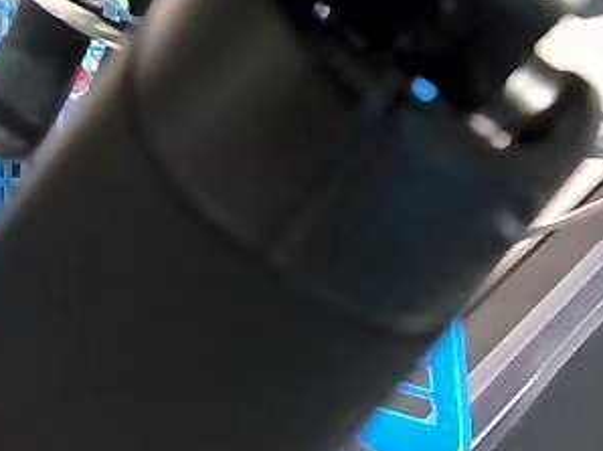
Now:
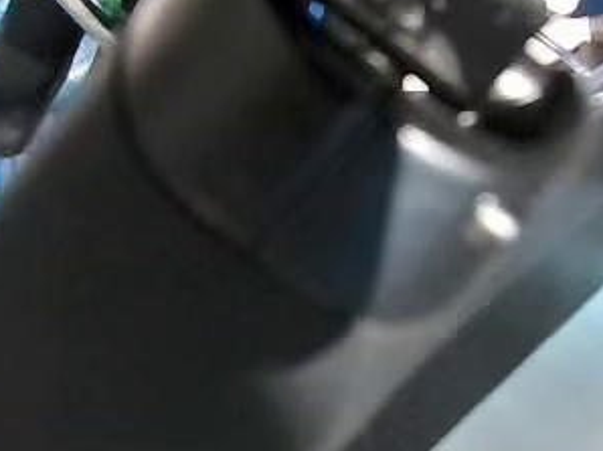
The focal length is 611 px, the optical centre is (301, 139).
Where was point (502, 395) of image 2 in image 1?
out of view
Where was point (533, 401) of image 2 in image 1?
out of view
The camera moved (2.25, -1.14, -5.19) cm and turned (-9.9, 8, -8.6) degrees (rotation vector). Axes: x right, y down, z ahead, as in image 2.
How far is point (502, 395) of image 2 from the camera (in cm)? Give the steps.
In image 1: out of view, so can't triangulate
Estimated depth ≈ 80.9 cm
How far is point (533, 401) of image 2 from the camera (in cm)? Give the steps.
In image 1: out of view, so can't triangulate
Estimated depth ≈ 79.3 cm
